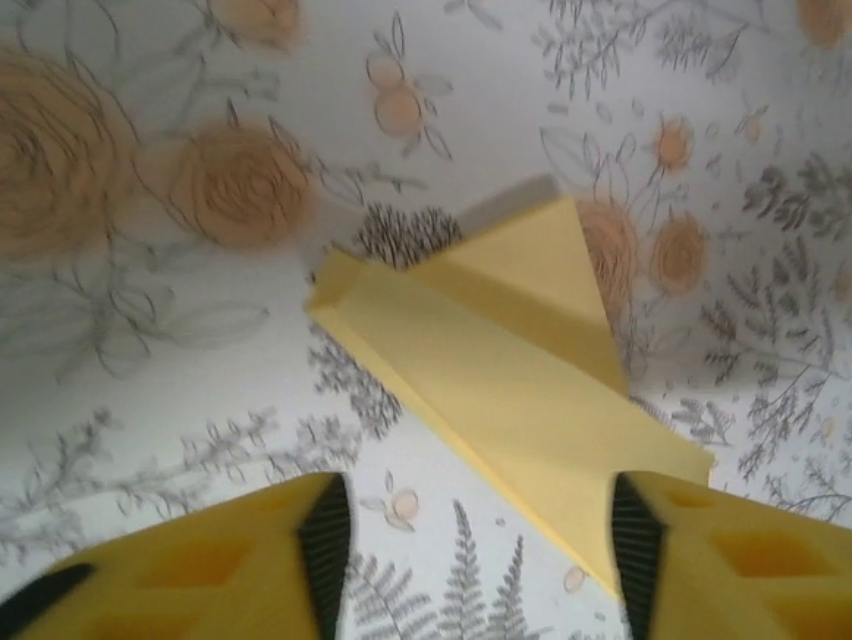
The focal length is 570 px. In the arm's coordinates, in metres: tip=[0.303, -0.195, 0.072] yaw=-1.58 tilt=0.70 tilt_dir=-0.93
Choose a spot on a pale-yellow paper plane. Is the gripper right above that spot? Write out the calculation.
Pale-yellow paper plane: pixel (509, 361)
Going straight down, the gripper lands at: (349, 419)
Gap right in the image ≈ 0.045 m
Gap up in the image ≈ 0.010 m
Image right, in the arm's axes = (cos(yaw), sin(yaw)) = (cos(-1.58), sin(-1.58)) = (-0.009, -1.000)
Image up, in the arm's axes = (-sin(yaw), cos(yaw)) = (1.000, -0.009)
Move = gap right × image right + gap up × image up = 0.045 × (-0.009, -1.000) + 0.010 × (1.000, -0.009) = (0.010, -0.045) m
New position = tip + move = (0.303, -0.195) + (0.010, -0.045) = (0.313, -0.240) m
Length of the move = √(0.010² + (-0.045)²) = 0.046 m
Lined up (within 0.02 m)? 0.046 ≥ 0.02, so no
